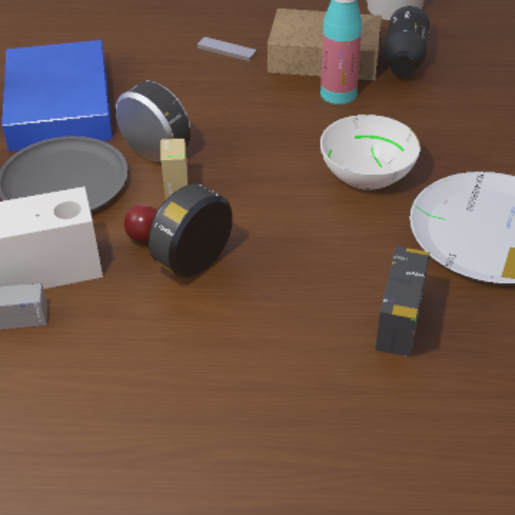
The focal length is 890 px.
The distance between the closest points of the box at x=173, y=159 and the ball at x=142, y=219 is 1.4 inches.
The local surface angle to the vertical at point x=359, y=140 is 38 deg.
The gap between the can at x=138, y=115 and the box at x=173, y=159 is 0.5 inches.
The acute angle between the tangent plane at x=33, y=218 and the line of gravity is 89 deg.
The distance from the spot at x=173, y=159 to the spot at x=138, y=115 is 3.3 inches.
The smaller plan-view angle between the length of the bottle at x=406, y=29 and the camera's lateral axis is 79 deg.
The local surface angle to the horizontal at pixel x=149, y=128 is 90 deg.
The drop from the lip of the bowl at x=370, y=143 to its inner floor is 1.5 inches.
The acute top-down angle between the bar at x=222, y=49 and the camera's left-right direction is 26 deg.
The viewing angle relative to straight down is 46 deg.
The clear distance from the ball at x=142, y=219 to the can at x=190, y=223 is 1.0 inches.
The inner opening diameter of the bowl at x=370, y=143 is 4.0 inches.
